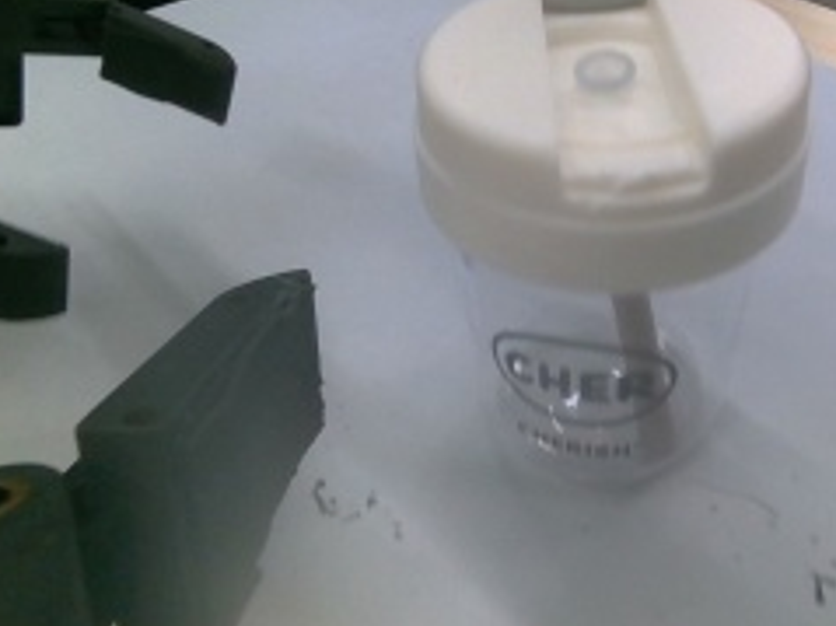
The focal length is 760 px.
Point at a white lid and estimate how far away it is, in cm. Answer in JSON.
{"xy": [613, 134], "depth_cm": 13.2}
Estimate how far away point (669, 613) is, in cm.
18.2
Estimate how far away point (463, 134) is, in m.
0.137
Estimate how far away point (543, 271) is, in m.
0.139
